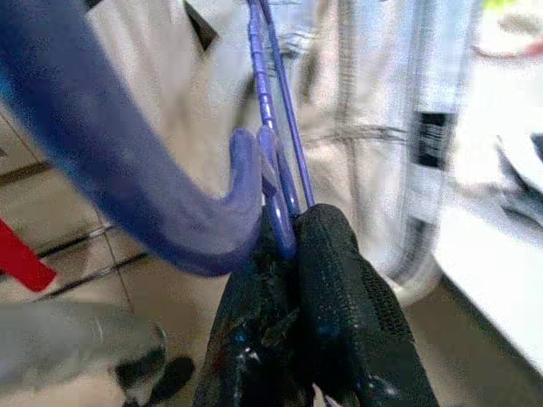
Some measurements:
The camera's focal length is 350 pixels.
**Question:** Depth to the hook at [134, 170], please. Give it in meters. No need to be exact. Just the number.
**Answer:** 0.05

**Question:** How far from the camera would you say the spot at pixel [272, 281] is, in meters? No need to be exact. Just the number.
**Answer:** 0.06

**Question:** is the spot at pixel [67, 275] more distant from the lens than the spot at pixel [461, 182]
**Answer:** yes

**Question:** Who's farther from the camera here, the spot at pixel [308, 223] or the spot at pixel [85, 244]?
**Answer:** spot at pixel [85, 244]

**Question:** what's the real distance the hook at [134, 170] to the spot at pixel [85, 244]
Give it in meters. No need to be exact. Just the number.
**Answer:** 1.00

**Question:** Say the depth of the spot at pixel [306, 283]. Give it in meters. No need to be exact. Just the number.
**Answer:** 0.06

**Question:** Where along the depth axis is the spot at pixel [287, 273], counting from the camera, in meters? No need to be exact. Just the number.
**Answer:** 0.07

